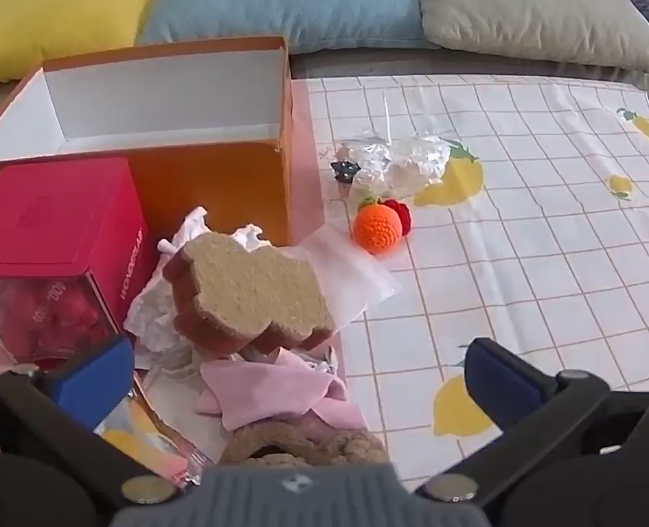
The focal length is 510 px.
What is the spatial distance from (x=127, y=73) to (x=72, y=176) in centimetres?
23.2

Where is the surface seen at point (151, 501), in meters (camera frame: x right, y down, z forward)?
(-0.020, 0.029, 0.055)

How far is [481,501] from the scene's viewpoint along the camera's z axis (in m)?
0.057

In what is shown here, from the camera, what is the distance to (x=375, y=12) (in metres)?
0.654

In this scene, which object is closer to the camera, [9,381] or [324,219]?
[9,381]

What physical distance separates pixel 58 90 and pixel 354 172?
36.4 centimetres

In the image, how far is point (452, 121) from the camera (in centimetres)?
58.1

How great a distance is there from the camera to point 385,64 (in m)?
0.703

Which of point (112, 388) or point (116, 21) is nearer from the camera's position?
point (112, 388)

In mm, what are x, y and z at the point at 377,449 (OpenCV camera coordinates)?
(31, 108, 285)

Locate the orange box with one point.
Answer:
(145,141)

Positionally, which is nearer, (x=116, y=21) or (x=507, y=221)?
(x=507, y=221)

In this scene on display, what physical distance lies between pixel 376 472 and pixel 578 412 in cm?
3.9

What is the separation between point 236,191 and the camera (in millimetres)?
385

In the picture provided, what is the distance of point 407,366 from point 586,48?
1.917 feet

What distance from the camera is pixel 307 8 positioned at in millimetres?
643

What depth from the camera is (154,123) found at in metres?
0.562

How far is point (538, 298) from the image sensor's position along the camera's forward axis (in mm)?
404

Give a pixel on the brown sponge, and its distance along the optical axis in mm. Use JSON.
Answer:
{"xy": [251, 299], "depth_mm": 318}
